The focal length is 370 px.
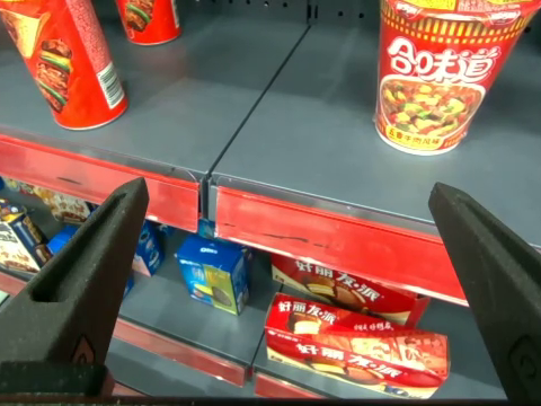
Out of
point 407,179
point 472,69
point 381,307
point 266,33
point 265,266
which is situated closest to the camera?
point 472,69

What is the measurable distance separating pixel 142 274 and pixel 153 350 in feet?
0.487

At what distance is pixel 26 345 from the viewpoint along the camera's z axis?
0.065 m

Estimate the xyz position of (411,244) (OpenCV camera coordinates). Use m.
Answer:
(0.094, 0.027, 0.245)

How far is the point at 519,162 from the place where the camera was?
0.280 metres

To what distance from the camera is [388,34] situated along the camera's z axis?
0.789 ft

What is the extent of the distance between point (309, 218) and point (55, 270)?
7.71 inches

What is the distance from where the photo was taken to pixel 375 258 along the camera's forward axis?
0.257m

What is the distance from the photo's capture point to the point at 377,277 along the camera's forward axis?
26.2 centimetres

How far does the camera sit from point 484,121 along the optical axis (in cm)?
31.7

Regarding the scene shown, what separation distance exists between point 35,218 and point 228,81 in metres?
0.646

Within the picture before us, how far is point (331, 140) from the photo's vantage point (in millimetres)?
307

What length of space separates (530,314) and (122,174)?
29.2 centimetres

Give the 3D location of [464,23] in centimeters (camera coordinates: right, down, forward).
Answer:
(10.8, -10.0, 20.6)

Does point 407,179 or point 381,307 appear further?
point 381,307

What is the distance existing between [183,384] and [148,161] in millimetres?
674

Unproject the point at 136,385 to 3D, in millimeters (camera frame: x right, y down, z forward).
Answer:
(-301, 411, 822)

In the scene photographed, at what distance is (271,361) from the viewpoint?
61.0 centimetres

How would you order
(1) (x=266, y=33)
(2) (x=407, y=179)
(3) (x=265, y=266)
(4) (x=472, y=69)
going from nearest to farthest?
(4) (x=472, y=69)
(2) (x=407, y=179)
(1) (x=266, y=33)
(3) (x=265, y=266)

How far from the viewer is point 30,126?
1.118ft

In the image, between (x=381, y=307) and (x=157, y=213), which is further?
(x=381, y=307)

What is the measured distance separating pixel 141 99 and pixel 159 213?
13.1 cm

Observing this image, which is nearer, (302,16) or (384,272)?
(384,272)
